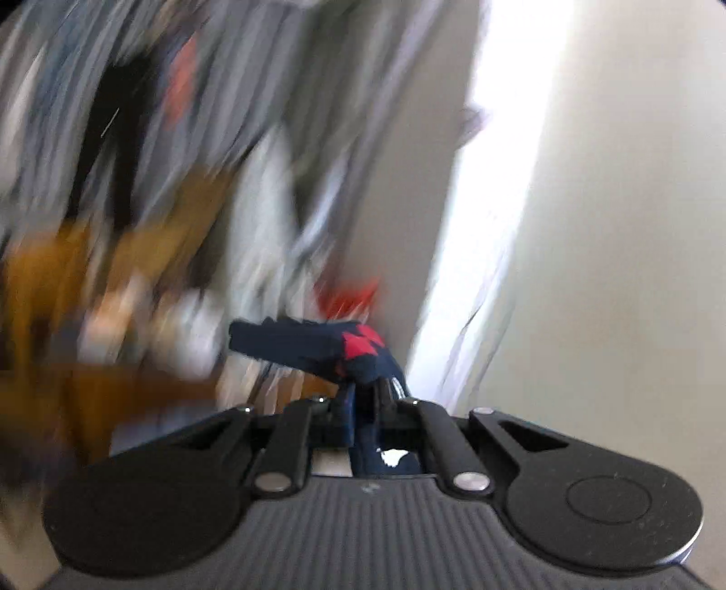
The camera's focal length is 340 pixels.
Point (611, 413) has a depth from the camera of 367 mm.
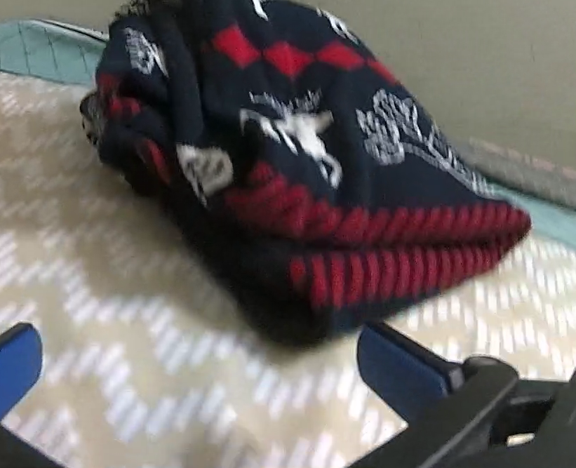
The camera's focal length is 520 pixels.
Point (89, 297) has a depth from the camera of 204 mm.
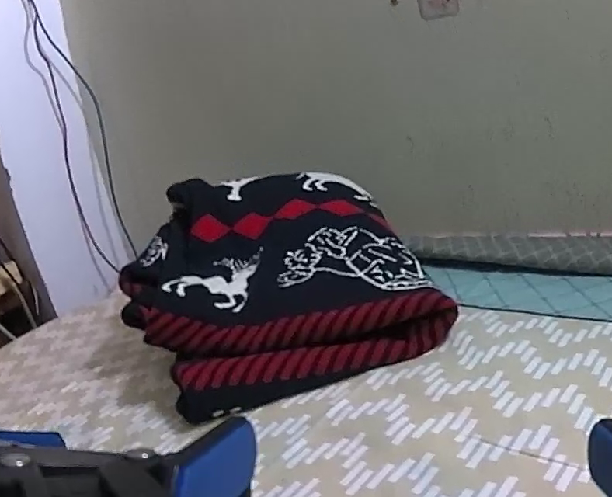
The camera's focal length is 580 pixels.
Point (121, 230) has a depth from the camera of 845 mm.
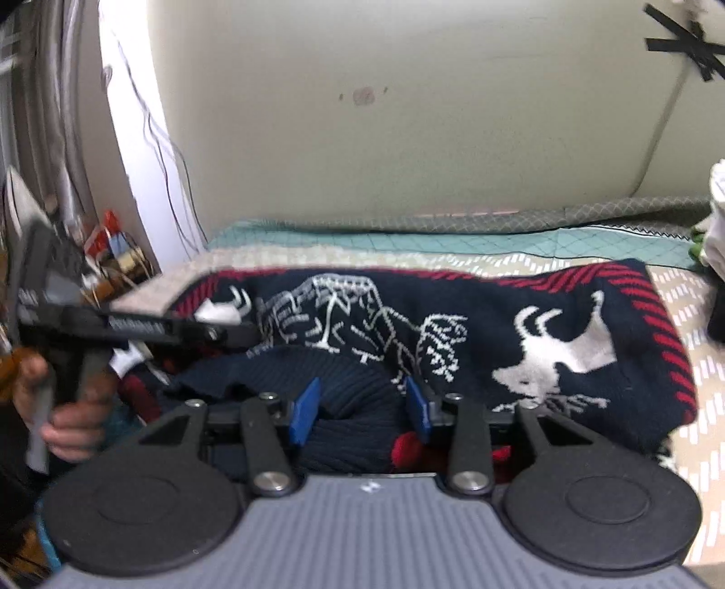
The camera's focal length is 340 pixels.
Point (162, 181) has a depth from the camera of 703 mm.
